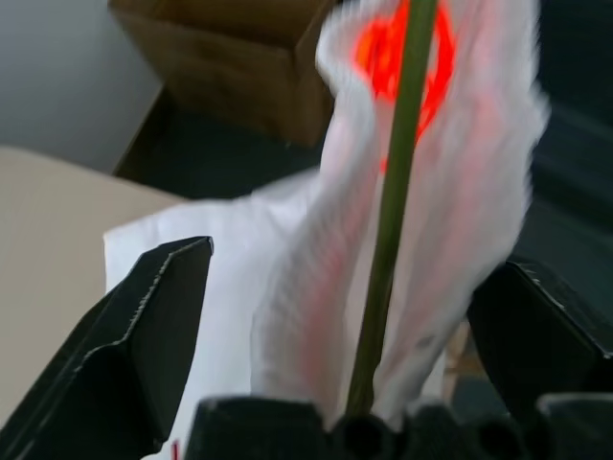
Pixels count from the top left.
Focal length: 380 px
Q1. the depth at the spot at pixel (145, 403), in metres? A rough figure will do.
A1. 0.06 metres

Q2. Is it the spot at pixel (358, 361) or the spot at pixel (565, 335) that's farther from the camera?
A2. the spot at pixel (358, 361)

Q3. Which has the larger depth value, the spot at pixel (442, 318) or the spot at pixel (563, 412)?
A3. the spot at pixel (442, 318)

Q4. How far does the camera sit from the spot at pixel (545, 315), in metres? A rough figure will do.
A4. 0.07 metres

